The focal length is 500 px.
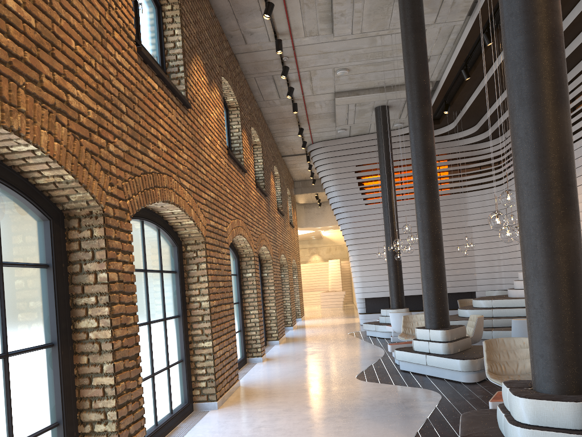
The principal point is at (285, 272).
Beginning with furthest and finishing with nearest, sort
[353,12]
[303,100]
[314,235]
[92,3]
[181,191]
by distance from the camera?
[314,235]
[303,100]
[353,12]
[181,191]
[92,3]

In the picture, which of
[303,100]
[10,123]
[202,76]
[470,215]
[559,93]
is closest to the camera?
[10,123]

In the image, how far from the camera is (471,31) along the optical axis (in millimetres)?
9260

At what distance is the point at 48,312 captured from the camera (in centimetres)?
359

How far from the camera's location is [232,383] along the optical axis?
7479 mm

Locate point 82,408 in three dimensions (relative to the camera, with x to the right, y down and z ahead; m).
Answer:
(-1.52, 1.02, 3.76)

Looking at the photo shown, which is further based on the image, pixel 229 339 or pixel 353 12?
pixel 353 12

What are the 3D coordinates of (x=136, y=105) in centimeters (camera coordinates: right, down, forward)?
(-137, -154, 463)

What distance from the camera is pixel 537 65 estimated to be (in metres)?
3.29

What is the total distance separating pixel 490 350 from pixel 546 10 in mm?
3571

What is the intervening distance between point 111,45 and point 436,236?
5.29 meters

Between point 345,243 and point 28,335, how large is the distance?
34.3m

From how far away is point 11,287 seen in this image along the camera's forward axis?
10.6 ft

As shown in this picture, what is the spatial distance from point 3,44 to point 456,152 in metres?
14.8

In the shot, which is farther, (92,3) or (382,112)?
(382,112)

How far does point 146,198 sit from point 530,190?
320 cm

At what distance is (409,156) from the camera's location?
51.9 feet

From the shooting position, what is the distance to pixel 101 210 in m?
3.77

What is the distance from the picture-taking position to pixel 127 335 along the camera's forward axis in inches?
159

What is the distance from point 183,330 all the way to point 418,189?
13.6 feet

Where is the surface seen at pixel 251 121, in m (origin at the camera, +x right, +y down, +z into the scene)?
(-0.77, -3.44, 11.42)

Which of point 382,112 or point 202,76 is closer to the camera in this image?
point 202,76

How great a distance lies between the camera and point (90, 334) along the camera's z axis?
376 centimetres
